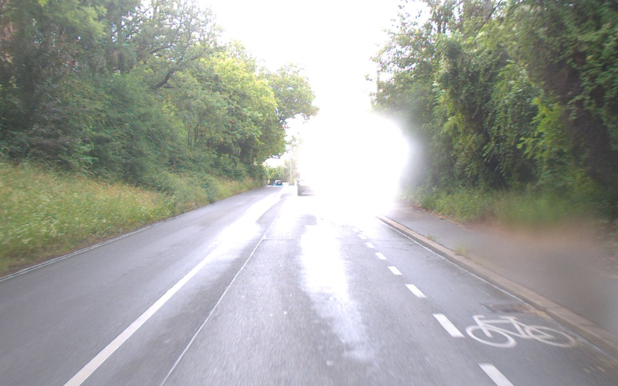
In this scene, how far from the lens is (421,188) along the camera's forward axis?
28.0 m

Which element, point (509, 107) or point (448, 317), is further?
point (509, 107)

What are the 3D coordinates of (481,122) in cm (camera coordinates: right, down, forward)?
(522, -203, 2064)

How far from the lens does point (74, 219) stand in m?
16.8

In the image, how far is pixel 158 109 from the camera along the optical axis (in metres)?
27.7

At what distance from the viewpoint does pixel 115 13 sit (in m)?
27.5

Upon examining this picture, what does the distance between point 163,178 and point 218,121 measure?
16239mm

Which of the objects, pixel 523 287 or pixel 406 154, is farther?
pixel 406 154

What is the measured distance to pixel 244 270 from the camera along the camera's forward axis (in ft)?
34.8

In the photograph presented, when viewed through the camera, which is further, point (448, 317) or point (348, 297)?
point (348, 297)

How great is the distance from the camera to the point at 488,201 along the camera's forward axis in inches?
731

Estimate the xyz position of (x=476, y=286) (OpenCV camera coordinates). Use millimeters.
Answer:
(2304, 1218, 9455)

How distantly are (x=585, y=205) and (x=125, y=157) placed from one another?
1947 centimetres

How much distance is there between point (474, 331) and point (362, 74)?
2207 cm

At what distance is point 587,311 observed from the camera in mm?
7190

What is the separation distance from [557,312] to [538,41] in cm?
583

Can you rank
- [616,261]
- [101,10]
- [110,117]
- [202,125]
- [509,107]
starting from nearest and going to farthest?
[616,261] < [509,107] < [101,10] < [110,117] < [202,125]

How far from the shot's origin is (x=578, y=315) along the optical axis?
699 cm

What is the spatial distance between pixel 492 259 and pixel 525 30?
139 inches

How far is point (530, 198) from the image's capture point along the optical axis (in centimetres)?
1516

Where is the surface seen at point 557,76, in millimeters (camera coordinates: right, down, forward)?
(4005, -1791, 10993)

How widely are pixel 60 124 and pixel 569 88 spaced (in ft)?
54.9

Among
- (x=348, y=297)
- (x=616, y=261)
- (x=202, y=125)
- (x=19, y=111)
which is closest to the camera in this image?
(x=348, y=297)
